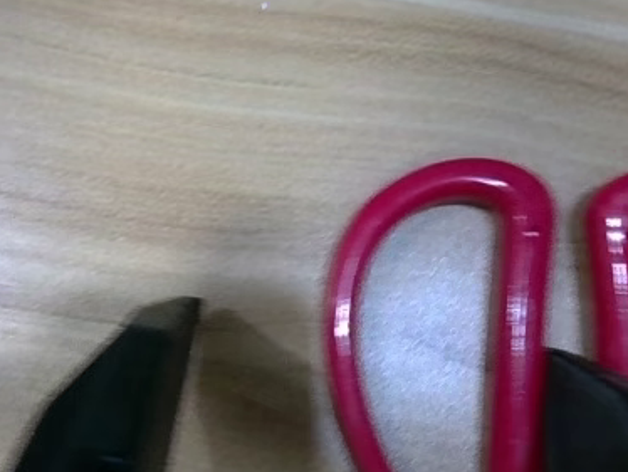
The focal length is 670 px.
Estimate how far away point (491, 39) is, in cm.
11.9
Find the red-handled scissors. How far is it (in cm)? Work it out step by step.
Location: (502, 188)
Endpoints: (329, 370), (542, 375)
Size in the image = sqrt((542 - 329)^2 + (375 - 370)^2) = 213 px
Real size: about 3.8 cm
Depth = focal length * real size / size in the image = 670 * 3.8 / 213 = 12.0 cm
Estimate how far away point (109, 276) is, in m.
0.121
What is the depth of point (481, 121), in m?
0.120
